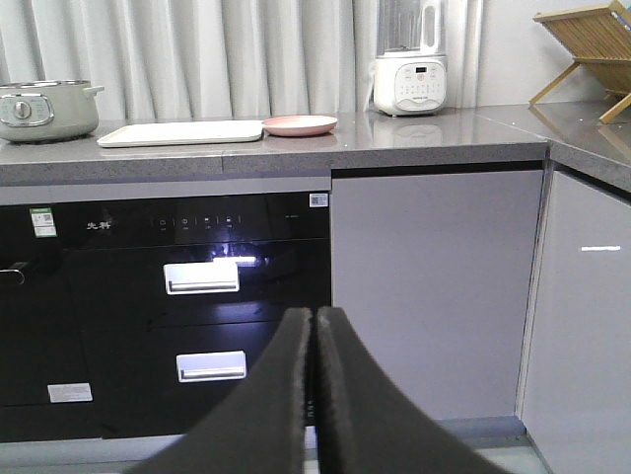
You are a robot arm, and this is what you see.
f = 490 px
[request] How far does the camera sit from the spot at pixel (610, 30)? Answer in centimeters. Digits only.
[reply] 118.7
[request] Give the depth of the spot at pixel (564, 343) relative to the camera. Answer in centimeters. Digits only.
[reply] 102.2
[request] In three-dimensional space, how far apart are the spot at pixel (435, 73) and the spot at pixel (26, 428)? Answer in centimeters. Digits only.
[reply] 140.7
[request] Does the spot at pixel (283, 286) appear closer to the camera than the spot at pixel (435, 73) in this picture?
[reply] yep
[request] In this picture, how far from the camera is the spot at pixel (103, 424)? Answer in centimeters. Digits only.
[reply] 123.3
